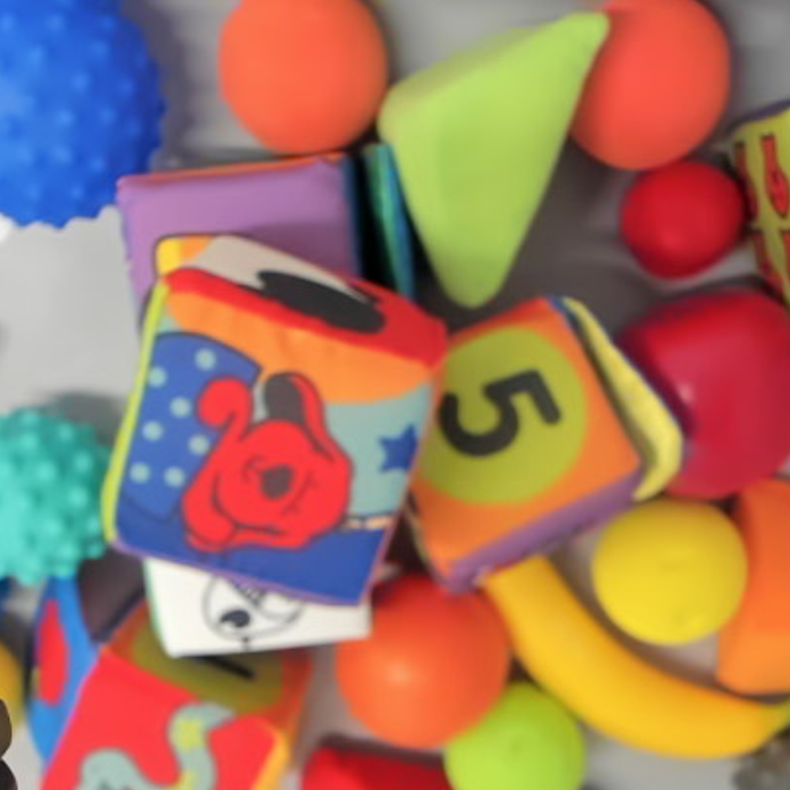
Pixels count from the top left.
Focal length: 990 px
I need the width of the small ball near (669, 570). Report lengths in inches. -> 2.4in, roughly.
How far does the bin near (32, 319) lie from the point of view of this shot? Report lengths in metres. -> That's 0.416m.
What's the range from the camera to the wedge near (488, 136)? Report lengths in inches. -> Depth: 12.4in.
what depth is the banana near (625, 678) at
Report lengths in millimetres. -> About 430mm from the camera.
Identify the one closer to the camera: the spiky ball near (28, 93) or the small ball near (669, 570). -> The spiky ball is nearer the lens.
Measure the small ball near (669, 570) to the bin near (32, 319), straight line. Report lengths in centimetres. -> Approximately 27.9cm.
